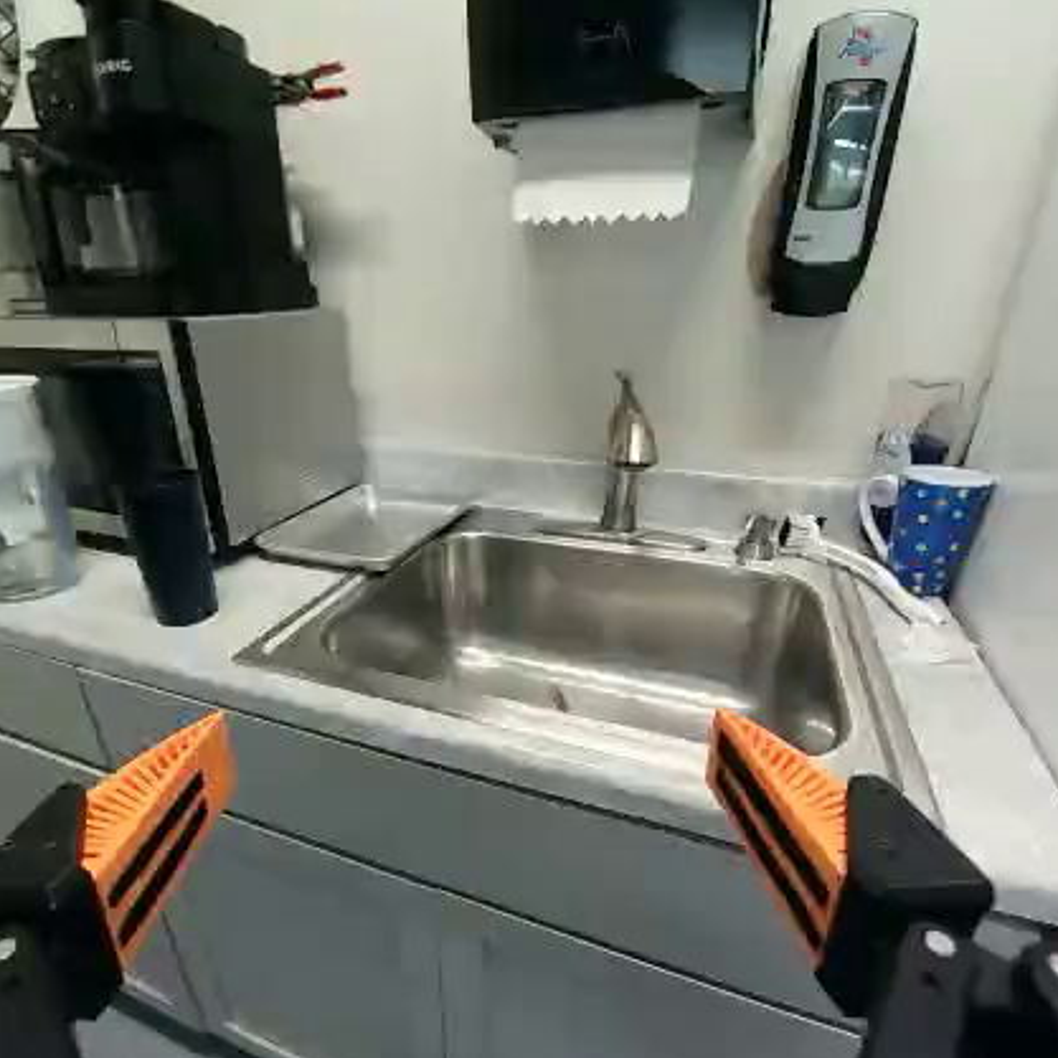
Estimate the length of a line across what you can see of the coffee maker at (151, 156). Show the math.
True size ~ 35.3 cm
Edges: (21, 184), (276, 131)
Size in the image = sqrt((276 - 21)**2 + (184 - 131)**2) = 260 px
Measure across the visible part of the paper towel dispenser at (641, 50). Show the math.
True size ~ 29.1 cm
Edges: (470, 50), (759, 50)
Size in the image = 759 - 470 = 289 px
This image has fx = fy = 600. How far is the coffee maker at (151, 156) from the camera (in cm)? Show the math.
Distance = focal length * true size / size in the image = 600 * 35.3 / 260 = 81.5 cm
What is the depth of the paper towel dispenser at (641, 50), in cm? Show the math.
Distance = focal length * true size / size in the image = 600 * 29.1 / 289 = 60.4 cm
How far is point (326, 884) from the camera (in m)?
0.688
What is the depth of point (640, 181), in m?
0.653
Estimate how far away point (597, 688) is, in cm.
90.9
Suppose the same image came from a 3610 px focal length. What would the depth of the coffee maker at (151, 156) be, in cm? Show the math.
Distance = focal length * true size / size in the image = 3610 * 35.3 / 260 = 490.1 cm
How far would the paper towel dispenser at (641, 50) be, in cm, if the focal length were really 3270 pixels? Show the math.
Distance = focal length * true size / size in the image = 3270 * 29.1 / 289 = 329.3 cm
